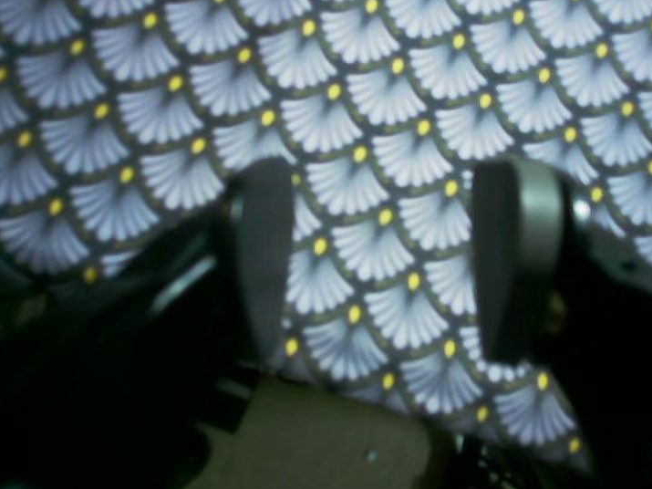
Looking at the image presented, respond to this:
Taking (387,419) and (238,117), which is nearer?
(238,117)

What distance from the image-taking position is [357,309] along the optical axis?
0.629 feet

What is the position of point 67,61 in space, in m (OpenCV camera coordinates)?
(-0.098, -0.071, 0.200)

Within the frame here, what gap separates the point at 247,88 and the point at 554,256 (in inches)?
5.96

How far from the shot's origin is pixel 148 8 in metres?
0.20

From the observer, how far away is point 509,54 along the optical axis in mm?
195

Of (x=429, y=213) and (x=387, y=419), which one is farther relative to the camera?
(x=387, y=419)

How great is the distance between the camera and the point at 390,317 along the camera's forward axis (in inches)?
7.54

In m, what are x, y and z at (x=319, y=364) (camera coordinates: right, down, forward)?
(-0.002, 0.045, 0.192)

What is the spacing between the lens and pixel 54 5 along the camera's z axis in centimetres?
20.1

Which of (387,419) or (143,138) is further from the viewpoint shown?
(387,419)

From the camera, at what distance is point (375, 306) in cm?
19.2

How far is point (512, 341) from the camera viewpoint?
9.0 cm

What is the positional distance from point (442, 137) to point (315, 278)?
0.08 m

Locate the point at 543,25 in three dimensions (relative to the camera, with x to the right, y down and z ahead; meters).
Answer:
(0.092, -0.093, 0.195)

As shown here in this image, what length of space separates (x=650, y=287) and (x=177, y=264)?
72mm

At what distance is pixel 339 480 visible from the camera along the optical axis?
3.301 feet

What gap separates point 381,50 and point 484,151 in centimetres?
5.9

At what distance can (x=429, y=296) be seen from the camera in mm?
192

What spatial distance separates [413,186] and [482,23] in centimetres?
7.6

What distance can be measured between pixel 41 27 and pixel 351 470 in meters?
0.98
